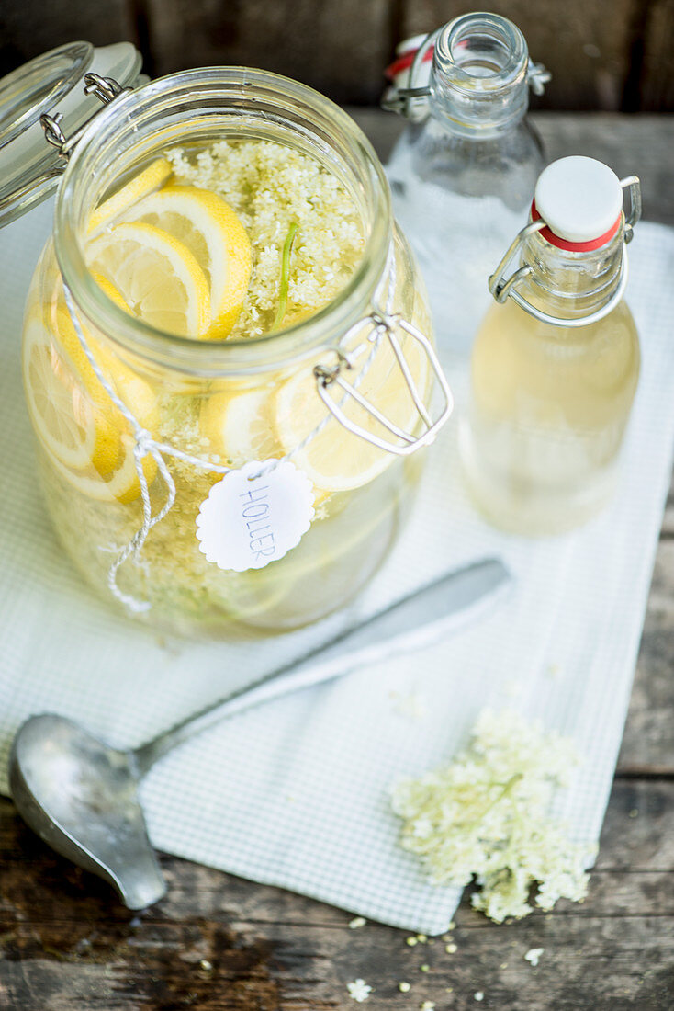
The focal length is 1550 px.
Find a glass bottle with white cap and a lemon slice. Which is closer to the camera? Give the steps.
Glass bottle with white cap: at (556, 357), depth ≈ 54.8 cm
Lemon slice: at (87, 410), depth ≈ 48.4 cm
Comparison: 48.4 < 54.8
Answer: lemon slice
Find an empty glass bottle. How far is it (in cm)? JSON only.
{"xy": [465, 162], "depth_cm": 57.5}
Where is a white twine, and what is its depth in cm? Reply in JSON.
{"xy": [167, 448], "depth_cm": 47.1}
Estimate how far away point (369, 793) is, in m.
0.57
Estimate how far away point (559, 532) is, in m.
0.61
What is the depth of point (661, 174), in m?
0.67
